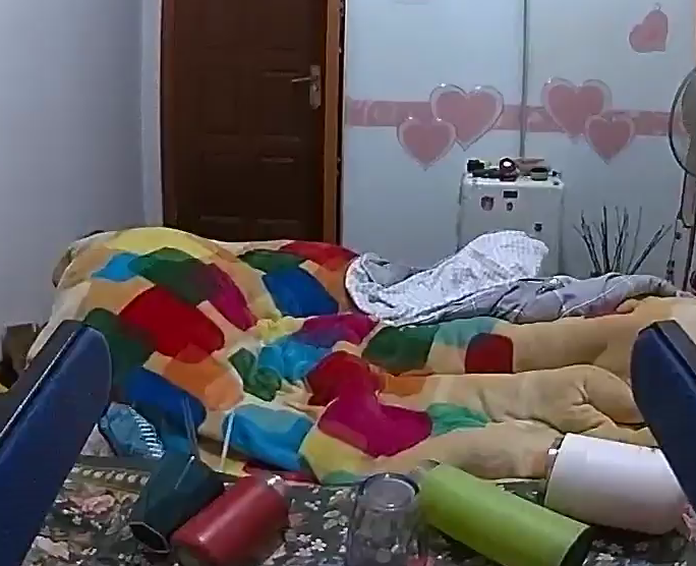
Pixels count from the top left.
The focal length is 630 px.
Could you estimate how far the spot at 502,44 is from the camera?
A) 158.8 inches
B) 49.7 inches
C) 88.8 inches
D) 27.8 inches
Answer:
C
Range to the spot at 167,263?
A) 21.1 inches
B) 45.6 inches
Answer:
B
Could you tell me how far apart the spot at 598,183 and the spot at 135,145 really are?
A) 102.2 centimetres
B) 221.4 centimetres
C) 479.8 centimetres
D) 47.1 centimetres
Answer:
B
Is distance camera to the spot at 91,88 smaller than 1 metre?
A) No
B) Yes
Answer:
A
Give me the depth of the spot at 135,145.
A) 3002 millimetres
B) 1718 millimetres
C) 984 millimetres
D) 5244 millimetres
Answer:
A
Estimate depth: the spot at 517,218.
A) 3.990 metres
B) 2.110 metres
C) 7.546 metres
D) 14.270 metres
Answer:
B
